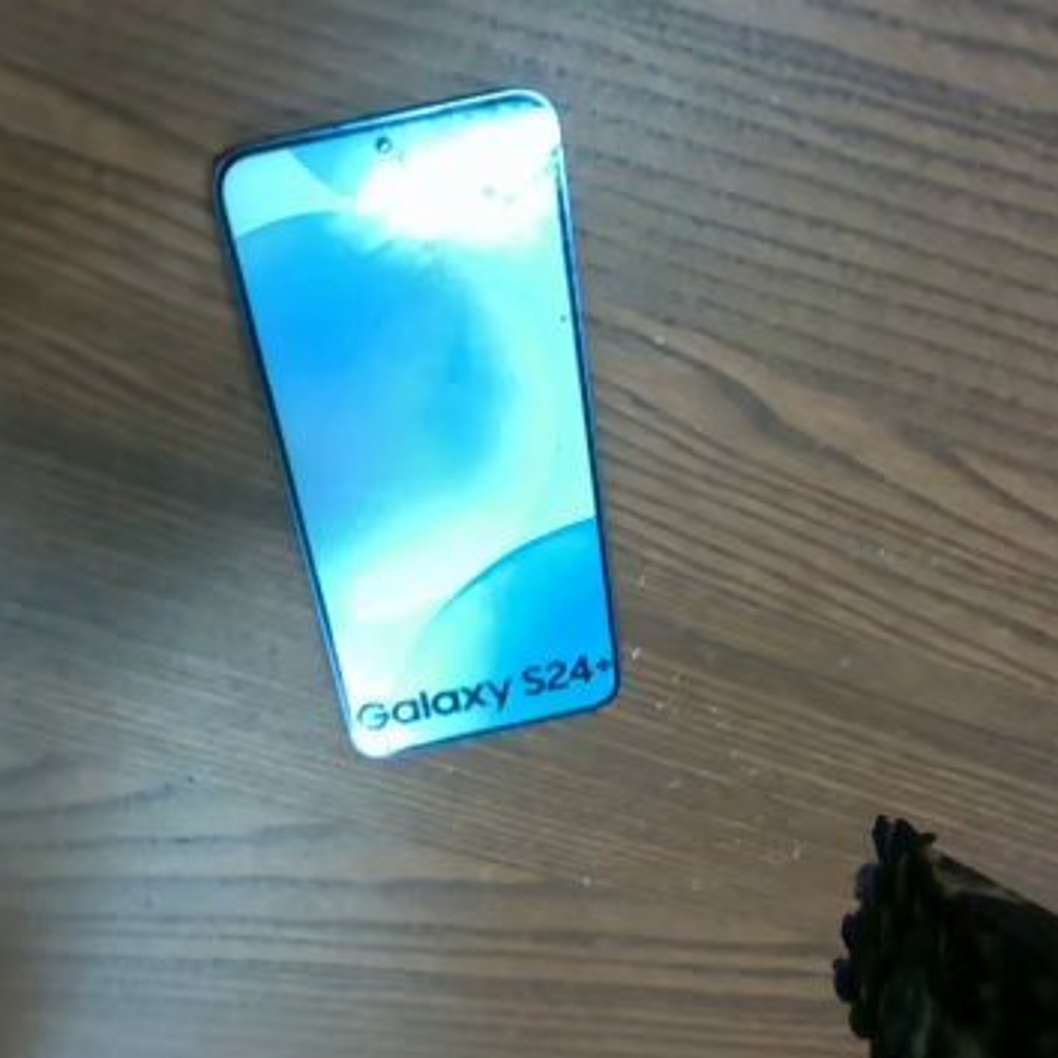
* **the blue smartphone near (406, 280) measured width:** 2.9 inches
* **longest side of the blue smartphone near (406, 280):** 6.1 inches
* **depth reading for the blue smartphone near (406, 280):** 8.5 inches
